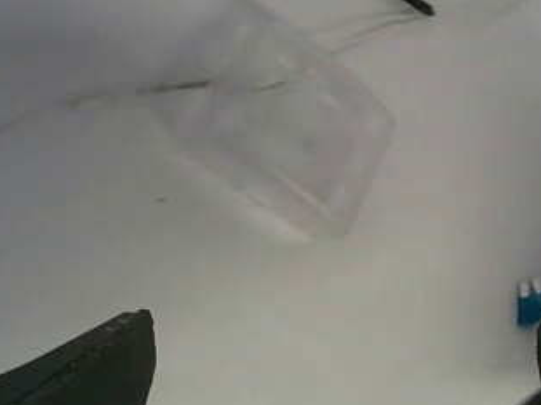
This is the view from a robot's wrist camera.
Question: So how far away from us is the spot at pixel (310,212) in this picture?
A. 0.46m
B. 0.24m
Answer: B

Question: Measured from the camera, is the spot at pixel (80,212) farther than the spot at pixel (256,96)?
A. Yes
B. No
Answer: B

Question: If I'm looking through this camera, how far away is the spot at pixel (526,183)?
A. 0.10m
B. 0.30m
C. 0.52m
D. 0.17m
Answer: B

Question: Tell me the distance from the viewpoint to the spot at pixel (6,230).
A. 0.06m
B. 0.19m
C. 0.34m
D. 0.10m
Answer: B

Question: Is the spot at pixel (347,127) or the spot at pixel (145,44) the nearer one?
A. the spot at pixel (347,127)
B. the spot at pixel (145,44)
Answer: B

